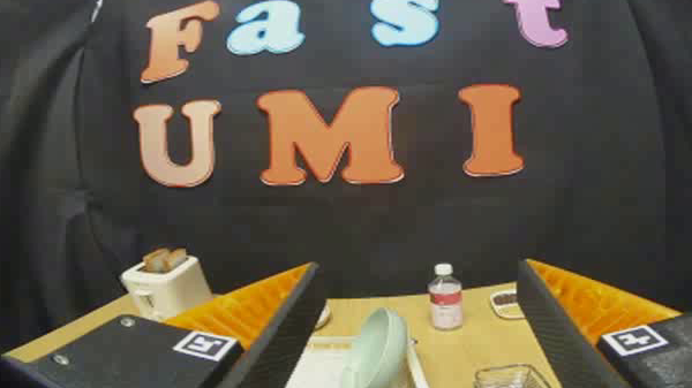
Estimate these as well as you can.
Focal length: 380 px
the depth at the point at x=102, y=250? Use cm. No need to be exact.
96 cm.
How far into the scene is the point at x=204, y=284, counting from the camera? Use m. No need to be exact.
The depth is 0.84 m.
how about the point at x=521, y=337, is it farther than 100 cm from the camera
Nope.
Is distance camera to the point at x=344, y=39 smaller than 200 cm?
Yep.
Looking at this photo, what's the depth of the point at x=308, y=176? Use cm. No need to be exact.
Estimated at 90 cm.
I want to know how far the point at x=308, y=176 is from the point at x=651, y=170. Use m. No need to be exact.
~0.91 m
